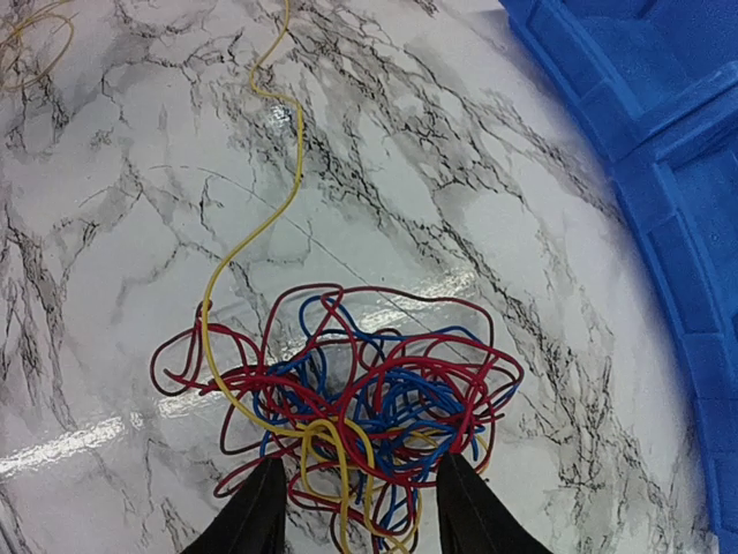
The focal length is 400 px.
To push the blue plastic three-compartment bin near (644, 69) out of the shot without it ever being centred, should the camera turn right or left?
left
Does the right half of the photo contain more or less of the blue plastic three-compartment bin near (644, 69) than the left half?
more
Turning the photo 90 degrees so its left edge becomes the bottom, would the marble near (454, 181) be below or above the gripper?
above
